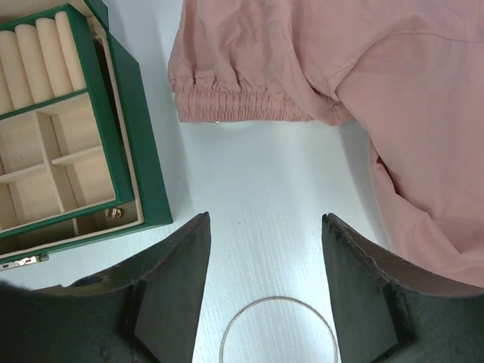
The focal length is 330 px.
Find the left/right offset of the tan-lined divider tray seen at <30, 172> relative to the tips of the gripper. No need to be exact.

0.19 m to the left

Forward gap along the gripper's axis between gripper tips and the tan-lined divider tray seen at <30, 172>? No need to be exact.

0.09 m

